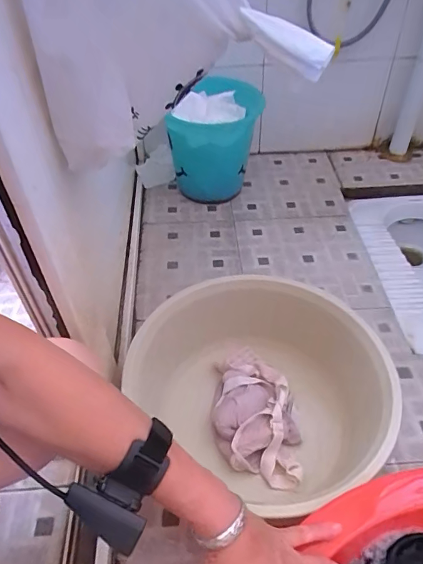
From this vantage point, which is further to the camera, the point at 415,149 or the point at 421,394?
the point at 415,149

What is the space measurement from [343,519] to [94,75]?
0.526 meters

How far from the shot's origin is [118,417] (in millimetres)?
346

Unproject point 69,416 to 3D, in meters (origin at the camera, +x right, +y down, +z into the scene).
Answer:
(-0.113, 0.107, 0.335)

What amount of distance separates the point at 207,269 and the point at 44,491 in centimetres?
51.5

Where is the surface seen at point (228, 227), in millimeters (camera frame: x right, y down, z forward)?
(40, -132, 1019)

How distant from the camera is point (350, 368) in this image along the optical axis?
70.1 cm

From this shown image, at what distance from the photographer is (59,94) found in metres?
0.464

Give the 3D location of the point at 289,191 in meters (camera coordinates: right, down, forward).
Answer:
(0.203, -0.235, 1.103)

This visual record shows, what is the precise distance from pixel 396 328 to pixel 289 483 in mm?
375

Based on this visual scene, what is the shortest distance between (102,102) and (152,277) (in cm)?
46.4

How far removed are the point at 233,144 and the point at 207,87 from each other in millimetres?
185

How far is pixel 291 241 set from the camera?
97.0 centimetres

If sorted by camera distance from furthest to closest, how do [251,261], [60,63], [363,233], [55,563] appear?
[363,233] → [251,261] → [55,563] → [60,63]

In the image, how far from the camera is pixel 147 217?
41.46 inches

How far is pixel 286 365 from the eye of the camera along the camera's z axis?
0.760 m

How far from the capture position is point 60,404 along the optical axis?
333 millimetres

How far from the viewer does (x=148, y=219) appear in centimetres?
105.4

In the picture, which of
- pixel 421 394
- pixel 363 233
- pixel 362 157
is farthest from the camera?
pixel 362 157

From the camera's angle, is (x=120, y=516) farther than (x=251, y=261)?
No

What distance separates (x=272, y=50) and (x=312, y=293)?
0.367 m

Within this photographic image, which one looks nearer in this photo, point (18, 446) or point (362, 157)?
point (18, 446)

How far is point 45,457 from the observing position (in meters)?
0.354
